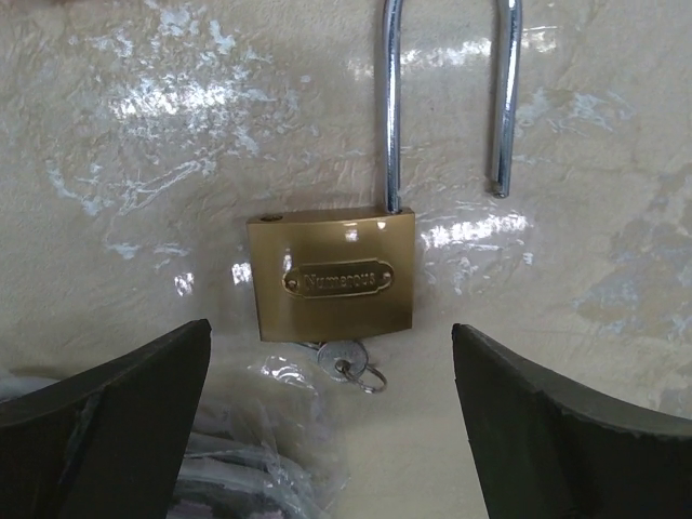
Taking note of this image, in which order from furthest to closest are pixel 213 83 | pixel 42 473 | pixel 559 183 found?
pixel 559 183, pixel 213 83, pixel 42 473

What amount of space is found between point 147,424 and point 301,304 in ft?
0.200

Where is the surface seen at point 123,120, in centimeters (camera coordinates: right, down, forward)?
(-7.4, -4.6, 13.5)

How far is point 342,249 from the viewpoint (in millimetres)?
141

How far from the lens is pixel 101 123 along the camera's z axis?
13.5cm

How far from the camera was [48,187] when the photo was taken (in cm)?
14.0

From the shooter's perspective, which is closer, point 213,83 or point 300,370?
point 213,83

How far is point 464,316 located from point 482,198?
4.9cm

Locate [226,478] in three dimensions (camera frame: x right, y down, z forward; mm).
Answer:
(-45, 77, 150)

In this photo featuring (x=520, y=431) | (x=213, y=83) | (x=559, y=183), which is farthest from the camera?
(x=559, y=183)

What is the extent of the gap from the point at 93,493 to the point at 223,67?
11.9 cm

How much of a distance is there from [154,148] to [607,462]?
0.146 m

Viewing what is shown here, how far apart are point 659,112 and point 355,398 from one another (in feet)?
0.527

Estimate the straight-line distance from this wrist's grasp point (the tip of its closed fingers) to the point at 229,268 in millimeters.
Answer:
44

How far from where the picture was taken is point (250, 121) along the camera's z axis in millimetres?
139

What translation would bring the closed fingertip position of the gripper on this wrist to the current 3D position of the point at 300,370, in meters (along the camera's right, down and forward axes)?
(-0.014, 0.020, 0.026)

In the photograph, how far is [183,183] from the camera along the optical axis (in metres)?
0.144

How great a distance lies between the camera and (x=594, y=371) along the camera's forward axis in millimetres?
190

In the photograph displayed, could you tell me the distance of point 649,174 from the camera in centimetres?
15.9

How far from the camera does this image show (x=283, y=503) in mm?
153

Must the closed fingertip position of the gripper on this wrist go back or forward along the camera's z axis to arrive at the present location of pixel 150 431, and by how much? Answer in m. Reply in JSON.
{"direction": "back", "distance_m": 0.046}

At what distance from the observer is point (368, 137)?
5.68 inches

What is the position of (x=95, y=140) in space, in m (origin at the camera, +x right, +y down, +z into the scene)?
(-0.084, -0.040, 0.136)

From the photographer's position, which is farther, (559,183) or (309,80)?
(559,183)

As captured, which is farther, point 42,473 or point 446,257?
point 446,257

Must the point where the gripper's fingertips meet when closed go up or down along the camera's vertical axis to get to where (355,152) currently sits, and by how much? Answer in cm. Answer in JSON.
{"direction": "up", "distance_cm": 6.2}

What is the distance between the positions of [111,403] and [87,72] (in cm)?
10.4
